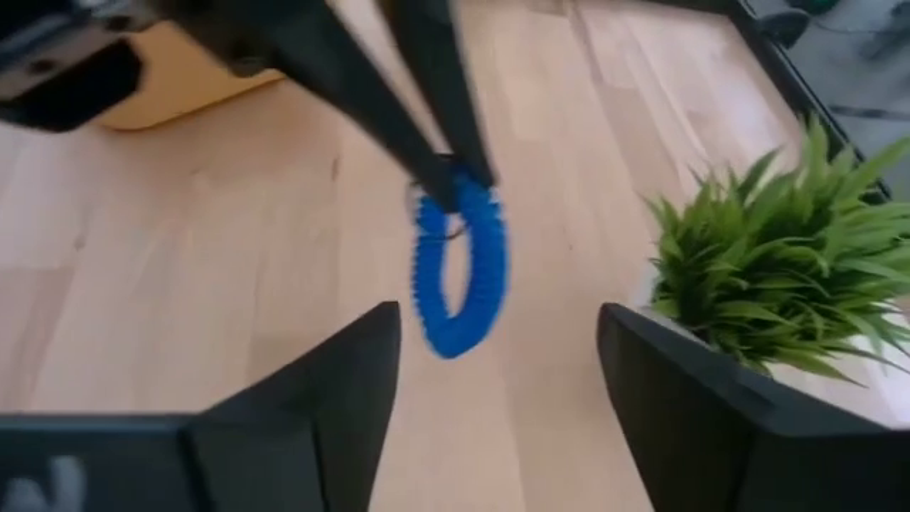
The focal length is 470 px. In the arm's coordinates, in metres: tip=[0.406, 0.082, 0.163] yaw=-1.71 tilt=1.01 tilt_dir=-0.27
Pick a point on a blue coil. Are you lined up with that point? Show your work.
Blue coil: pixel (457, 333)
Going straight down, the gripper lands at: (411, 474)
Gap right in the picture ≈ -0.006 m (measured in the arm's xy plane; from this camera angle, the point appears right of the landing spot)
Gap up in the picture ≈ 0.009 m
Picture right, in the arm's axes = (cos(yaw), sin(yaw)) = (cos(-1.71), sin(-1.71)) = (-0.139, -0.990)
Picture up, in the arm's axes = (-sin(yaw), cos(yaw)) = (0.990, -0.139)
Move = gap right × picture right + gap up × picture up = -0.006 × (-0.139, -0.990) + 0.009 × (0.990, -0.139) = (0.010, 0.005) m
Target = tip + move = (0.406, 0.082) + (0.010, 0.005) = (0.416, 0.087) m
Distance to move = √(0.010² + 0.005²) = 0.011 m
Lined up (within 0.02 m)? 0.011 < 0.02, so yes
